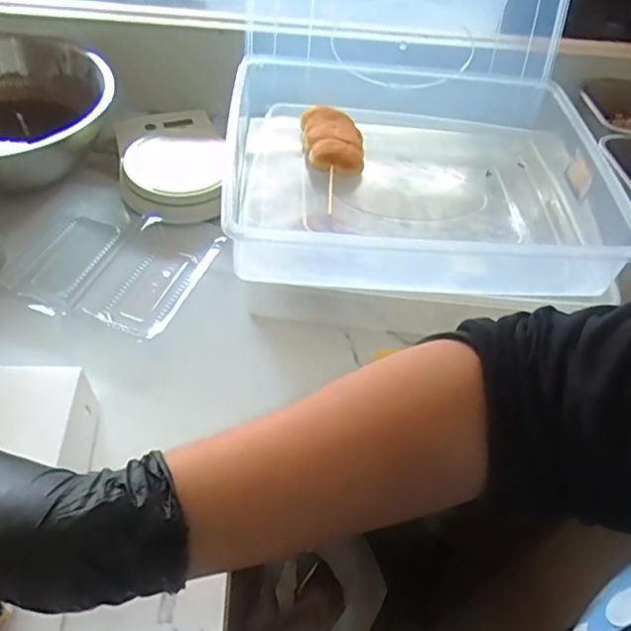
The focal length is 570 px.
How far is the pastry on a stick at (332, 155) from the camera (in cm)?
59.3
